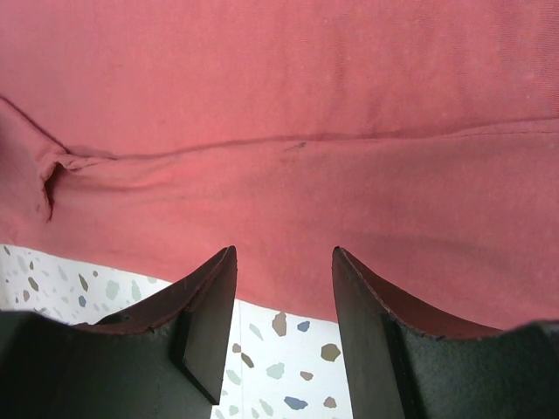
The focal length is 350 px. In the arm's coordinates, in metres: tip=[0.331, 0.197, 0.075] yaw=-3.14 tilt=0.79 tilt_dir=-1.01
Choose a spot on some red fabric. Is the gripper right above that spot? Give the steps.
Red fabric: pixel (284, 130)
Spot straight below the gripper: (335, 224)
Offset right in the image: about -0.032 m
Offset up in the image: about 0.054 m
Image right, in the arm's axes = (cos(yaw), sin(yaw)) = (cos(-3.14), sin(-3.14)) = (-1.000, -0.002)
Image up, in the arm's axes = (-sin(yaw), cos(yaw)) = (0.002, -1.000)
Move = offset right * image right + offset up * image up = -0.032 * (-1.000, -0.002) + 0.054 * (0.002, -1.000) = (0.032, -0.054) m
Target = tip + move = (0.331, 0.197) + (0.032, -0.054) = (0.363, 0.143) m
Distance to move = sqrt(0.032^2 + (-0.054)^2) = 0.063 m
Lined up (within 0.02 m)? 0.063 >= 0.02, so no
